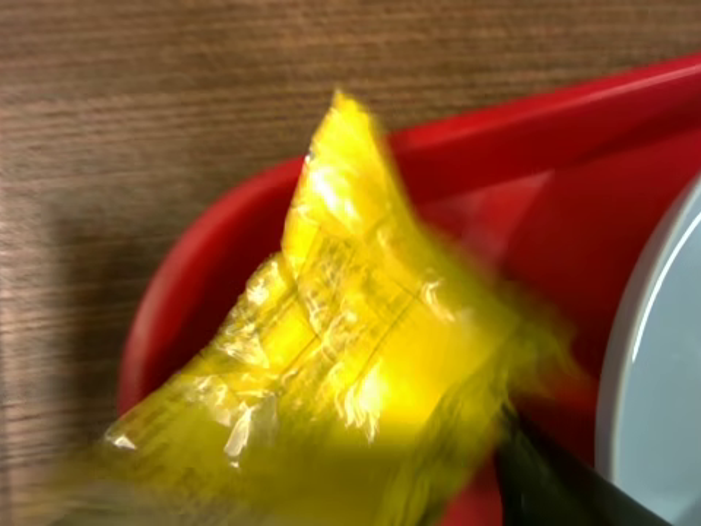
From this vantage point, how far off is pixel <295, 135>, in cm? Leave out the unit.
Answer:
11.0
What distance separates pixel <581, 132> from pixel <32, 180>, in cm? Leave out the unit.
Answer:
12.1
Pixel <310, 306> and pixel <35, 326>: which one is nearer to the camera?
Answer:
pixel <310, 306>
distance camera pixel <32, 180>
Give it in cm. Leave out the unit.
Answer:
10.8
